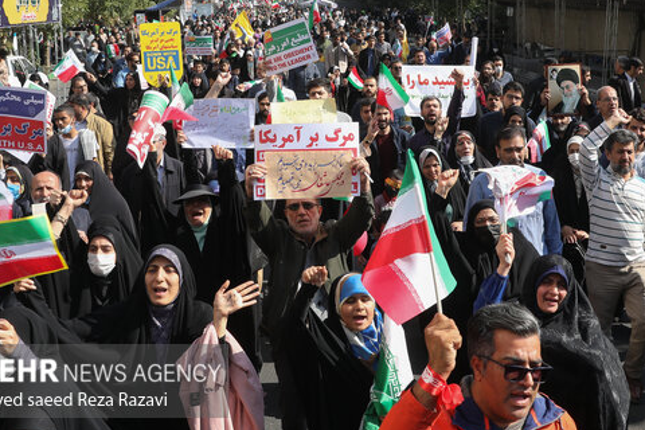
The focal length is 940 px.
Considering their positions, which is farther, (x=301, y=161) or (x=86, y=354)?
(x=301, y=161)

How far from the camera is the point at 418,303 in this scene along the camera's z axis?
3.64 metres

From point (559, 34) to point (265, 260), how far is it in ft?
59.2

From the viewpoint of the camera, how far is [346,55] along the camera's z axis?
61.4 feet

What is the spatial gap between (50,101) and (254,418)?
15.0 feet

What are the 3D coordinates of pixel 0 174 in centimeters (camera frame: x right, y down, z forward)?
(-250, -32, 739)

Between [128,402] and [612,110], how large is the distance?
4642 mm

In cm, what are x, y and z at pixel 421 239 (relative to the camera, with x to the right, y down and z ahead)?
(38, 10, 365)

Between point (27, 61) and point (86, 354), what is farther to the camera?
point (27, 61)

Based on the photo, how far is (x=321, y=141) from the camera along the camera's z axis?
570 centimetres

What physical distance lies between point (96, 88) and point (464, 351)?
10.6 metres

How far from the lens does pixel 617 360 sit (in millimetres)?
4025

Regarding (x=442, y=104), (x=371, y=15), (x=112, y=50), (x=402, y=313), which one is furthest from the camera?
(x=371, y=15)

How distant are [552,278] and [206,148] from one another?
15.6 ft

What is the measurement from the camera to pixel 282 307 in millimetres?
5154

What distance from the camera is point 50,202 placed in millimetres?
6074

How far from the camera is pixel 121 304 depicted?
14.7 ft

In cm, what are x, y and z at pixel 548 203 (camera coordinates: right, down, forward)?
(148, -7, 612)

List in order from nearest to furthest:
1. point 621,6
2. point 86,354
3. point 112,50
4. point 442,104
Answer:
point 86,354 → point 442,104 → point 621,6 → point 112,50

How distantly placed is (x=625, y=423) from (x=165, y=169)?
4665 millimetres

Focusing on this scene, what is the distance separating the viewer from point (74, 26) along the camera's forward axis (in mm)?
40690

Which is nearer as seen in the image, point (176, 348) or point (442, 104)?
point (176, 348)

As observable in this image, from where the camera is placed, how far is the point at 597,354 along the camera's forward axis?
384 centimetres
